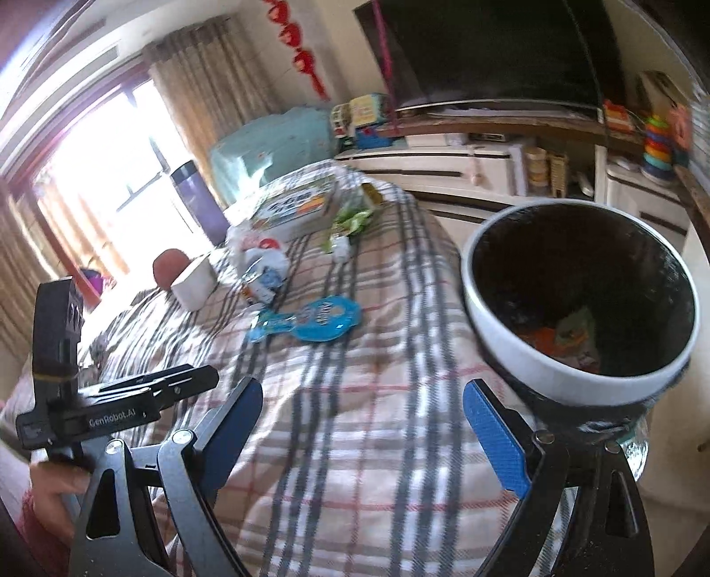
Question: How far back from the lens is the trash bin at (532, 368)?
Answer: 12 cm

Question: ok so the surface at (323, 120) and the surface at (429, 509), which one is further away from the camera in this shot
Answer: the surface at (323, 120)

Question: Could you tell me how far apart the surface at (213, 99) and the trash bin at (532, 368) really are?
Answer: 278 cm

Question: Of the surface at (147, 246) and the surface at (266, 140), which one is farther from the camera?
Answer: the surface at (147, 246)

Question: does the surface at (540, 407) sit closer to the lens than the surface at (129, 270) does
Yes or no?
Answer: yes

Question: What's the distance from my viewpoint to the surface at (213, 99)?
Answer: 165 cm

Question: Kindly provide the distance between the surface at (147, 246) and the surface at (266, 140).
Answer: 258 cm

